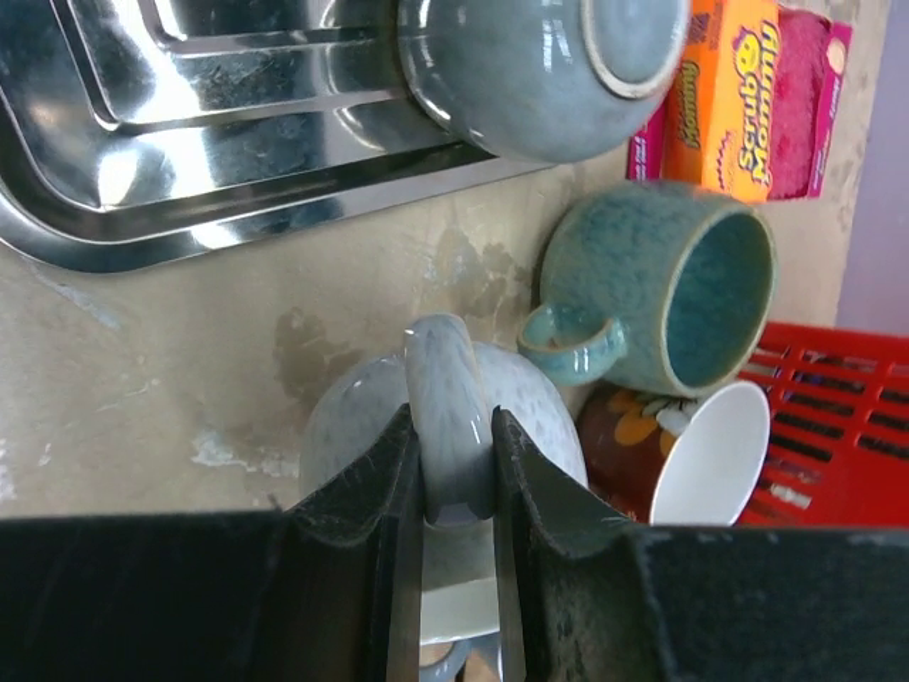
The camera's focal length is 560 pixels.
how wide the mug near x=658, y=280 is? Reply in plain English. About 11.9 cm.
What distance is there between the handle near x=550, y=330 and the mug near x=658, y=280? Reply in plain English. I'd say 5.7 cm.
